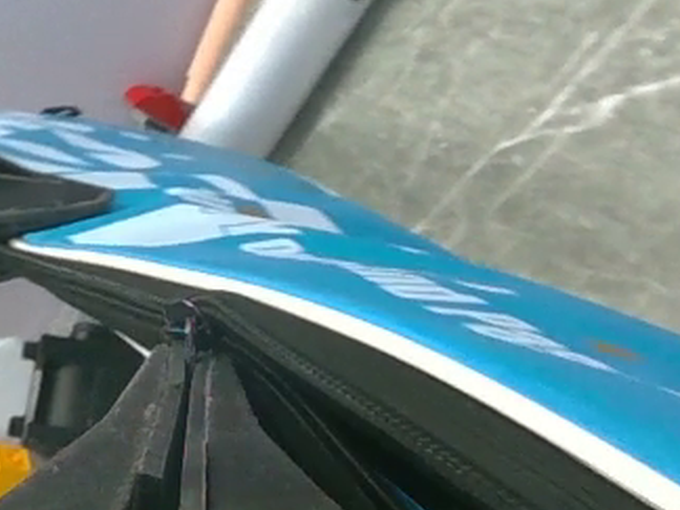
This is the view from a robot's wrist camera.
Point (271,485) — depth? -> 8.6 cm
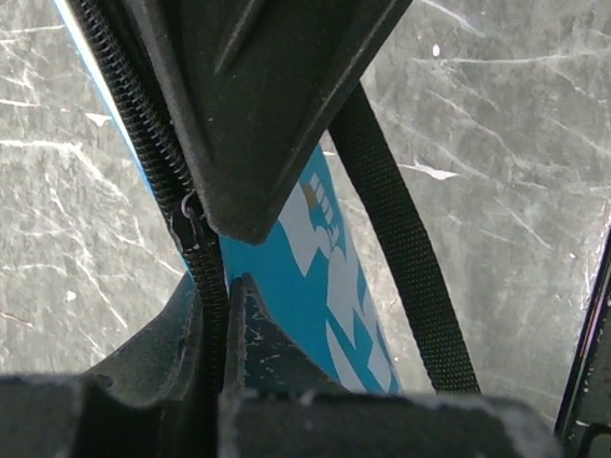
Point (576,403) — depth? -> 40.3 cm
